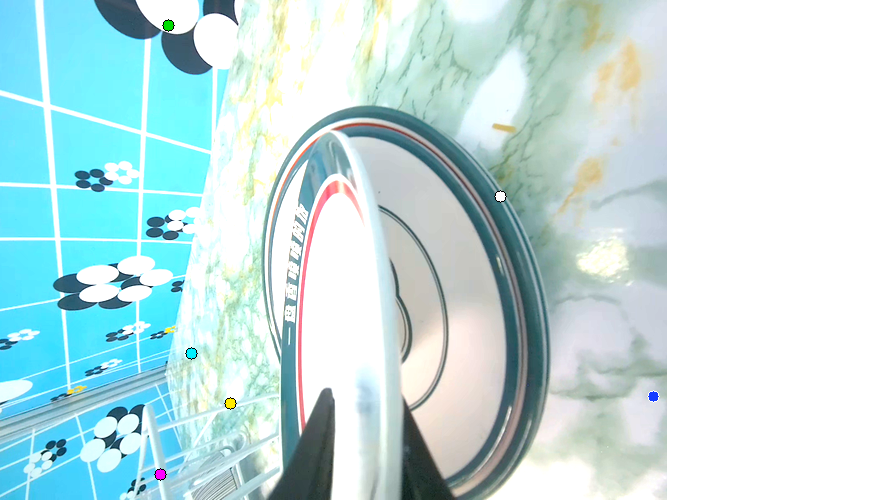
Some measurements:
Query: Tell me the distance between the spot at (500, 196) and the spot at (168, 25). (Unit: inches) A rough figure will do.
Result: ~15 inches
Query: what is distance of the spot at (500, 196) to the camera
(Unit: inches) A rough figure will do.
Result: ~4 inches
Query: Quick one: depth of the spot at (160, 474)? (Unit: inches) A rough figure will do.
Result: ~8 inches
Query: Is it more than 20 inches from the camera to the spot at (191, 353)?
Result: yes
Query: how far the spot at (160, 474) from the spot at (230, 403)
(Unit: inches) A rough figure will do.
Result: ~10 inches
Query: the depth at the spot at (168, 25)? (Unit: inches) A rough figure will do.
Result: ~12 inches
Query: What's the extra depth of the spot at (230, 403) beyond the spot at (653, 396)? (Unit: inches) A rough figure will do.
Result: ~13 inches
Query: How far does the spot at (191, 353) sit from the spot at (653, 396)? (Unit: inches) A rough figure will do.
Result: ~26 inches
